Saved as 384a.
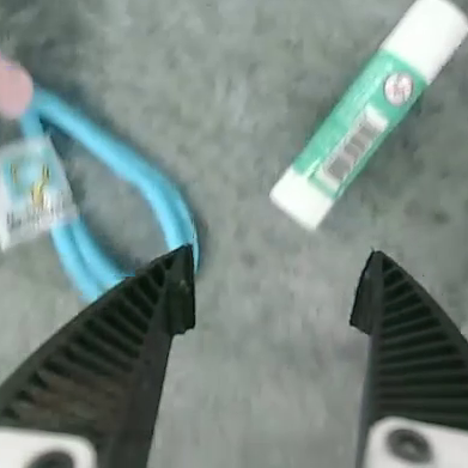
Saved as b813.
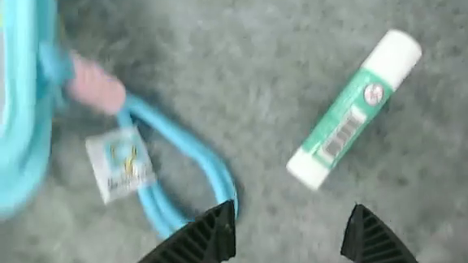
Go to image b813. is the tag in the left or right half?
Left.

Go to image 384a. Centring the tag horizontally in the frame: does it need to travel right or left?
Right.

